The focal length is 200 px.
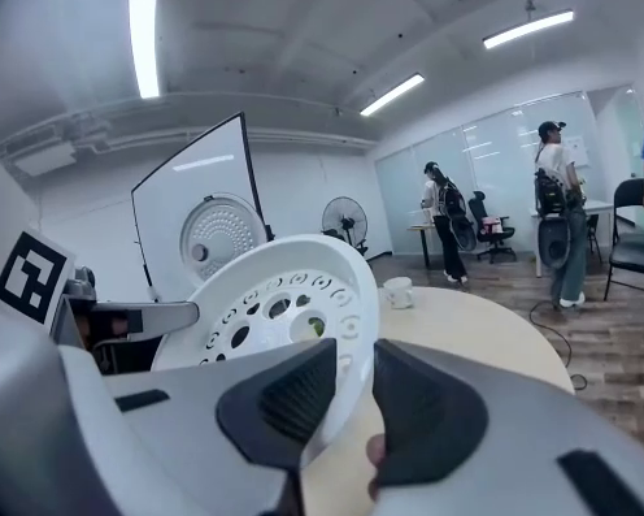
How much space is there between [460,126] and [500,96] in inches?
35.00

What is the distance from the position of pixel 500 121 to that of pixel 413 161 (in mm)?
1834

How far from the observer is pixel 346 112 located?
9.311 ft

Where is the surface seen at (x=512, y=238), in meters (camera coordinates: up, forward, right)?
(0.285, 2.304, 3.112)

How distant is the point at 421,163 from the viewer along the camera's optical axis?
3.33 m

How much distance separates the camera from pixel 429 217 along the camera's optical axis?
102.20 inches

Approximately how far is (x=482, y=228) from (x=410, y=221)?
3.943 feet

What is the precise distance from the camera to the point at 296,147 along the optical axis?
3592mm

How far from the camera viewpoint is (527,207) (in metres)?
1.97

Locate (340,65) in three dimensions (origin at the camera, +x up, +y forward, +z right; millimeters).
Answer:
(3288, 2485, 182)

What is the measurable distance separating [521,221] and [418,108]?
2.91 metres

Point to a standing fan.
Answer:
[343,220]

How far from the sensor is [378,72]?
8.036 ft

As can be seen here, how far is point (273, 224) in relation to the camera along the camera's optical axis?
337.0 centimetres

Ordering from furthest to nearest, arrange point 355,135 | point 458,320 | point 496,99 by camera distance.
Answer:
1. point 355,135
2. point 496,99
3. point 458,320

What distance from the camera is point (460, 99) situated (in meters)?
2.27

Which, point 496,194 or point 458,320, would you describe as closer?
point 458,320
